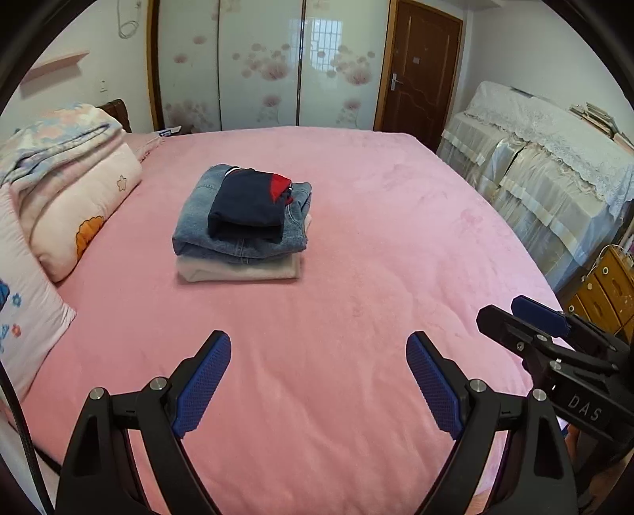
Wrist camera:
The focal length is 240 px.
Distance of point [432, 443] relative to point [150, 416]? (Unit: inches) 15.2 in
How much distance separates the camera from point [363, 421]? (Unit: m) 0.304 m
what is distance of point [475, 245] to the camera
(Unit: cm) 60.0 cm
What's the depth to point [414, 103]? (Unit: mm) 2207 mm
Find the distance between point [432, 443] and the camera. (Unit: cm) 27.2 cm
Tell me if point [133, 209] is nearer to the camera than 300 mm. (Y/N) N
